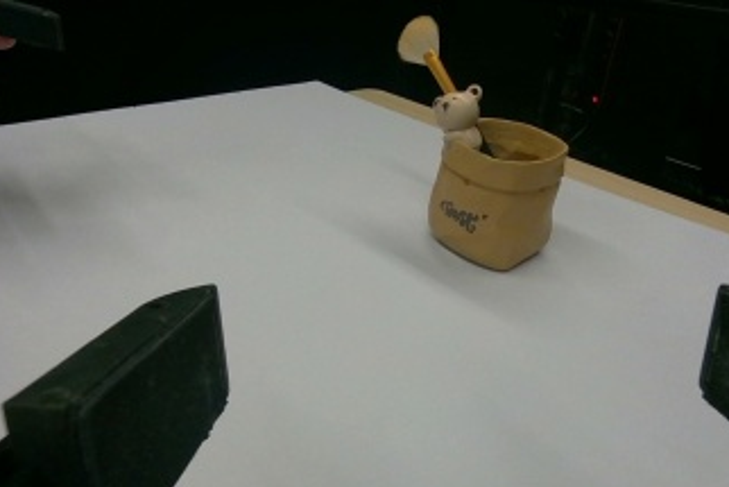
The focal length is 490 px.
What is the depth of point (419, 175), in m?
0.445
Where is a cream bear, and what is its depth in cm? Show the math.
Location: (456, 107)
Edge pixels: (457, 91), (457, 141)
Apparent size = 141 - 91 = 50 px
True size ≈ 2.9 cm
Depth = focal length · true size / apparent size = 490 · 2.9 / 50 = 28.4 cm
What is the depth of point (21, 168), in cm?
40.4
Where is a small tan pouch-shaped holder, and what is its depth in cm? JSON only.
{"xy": [496, 191], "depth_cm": 29.1}
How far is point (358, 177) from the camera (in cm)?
43.1
